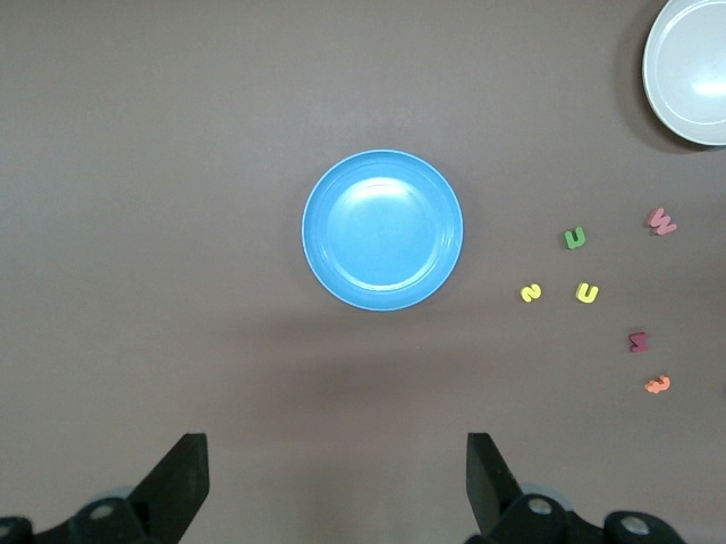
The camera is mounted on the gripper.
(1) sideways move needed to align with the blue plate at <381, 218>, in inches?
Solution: 1.1 to the right
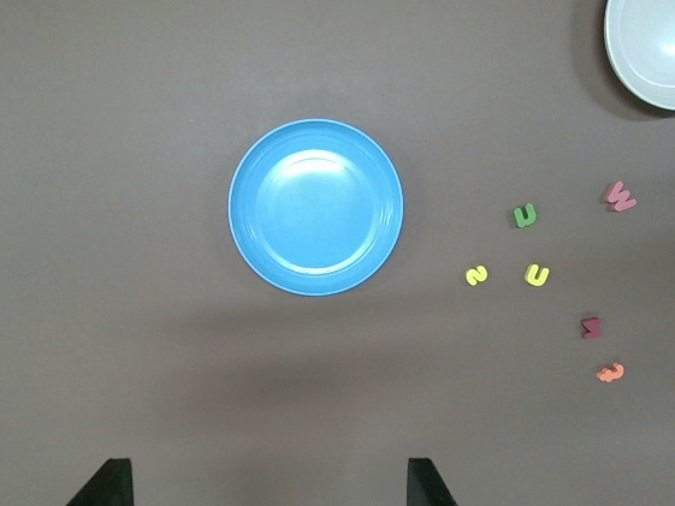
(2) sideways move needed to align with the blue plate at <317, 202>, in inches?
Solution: 1.1 to the right
